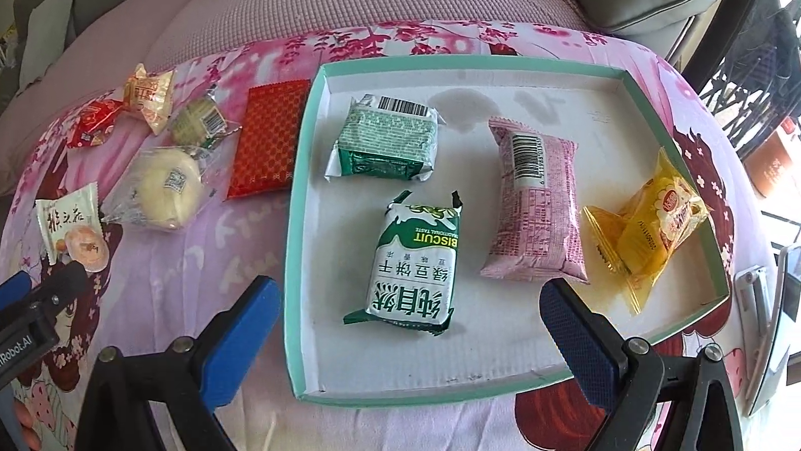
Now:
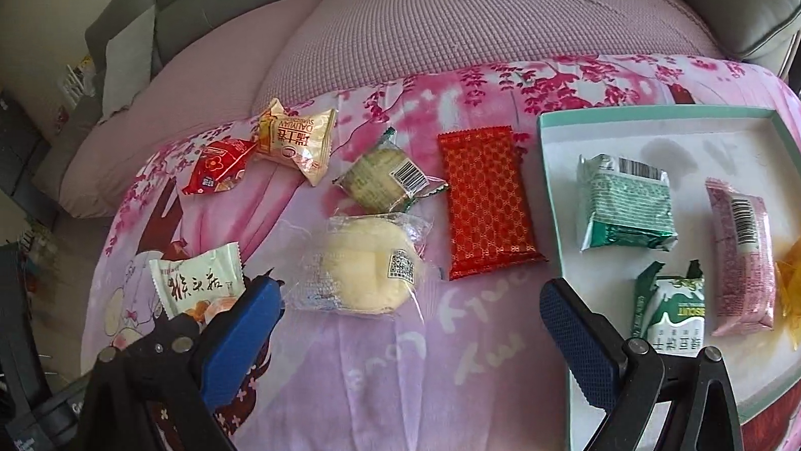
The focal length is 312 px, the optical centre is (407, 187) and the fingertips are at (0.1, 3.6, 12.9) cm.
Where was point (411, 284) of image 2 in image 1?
[180, 195]
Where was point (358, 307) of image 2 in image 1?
[152, 217]
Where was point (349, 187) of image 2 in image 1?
[173, 132]
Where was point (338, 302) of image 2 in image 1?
[139, 213]
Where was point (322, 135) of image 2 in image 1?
[165, 92]
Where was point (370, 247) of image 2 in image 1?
[159, 167]
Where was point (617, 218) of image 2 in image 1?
[358, 145]
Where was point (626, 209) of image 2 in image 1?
[371, 138]
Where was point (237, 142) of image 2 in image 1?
[109, 101]
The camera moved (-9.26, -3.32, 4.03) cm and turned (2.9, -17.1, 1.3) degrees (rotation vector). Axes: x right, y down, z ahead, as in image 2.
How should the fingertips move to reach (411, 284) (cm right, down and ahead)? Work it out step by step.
Match in image 1: (180, 195)
Lens distortion: too large to triangulate
Estimated depth ≈ 15.2 cm
Right of the camera ≈ 0.2 cm
Down from the camera ≈ 4.9 cm
Offset = (right, down, depth) - fingertips = (0.2, 4.9, 15.2) - (0.1, 3.6, 12.9) = (0.1, 1.3, 2.3) cm
Would the fingertips close on that exact spot? no
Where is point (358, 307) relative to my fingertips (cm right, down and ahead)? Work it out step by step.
Match in image 1: (152, 217)
Lens distortion: too large to triangulate
Estimated depth ≈ 16.3 cm
Right of the camera ≈ -2.7 cm
Down from the camera ≈ 6.7 cm
Offset = (right, down, depth) - fingertips = (-2.7, 6.7, 16.3) - (0.1, 3.6, 12.9) = (-2.8, 3.1, 3.4) cm
Would the fingertips close on that exact spot? no
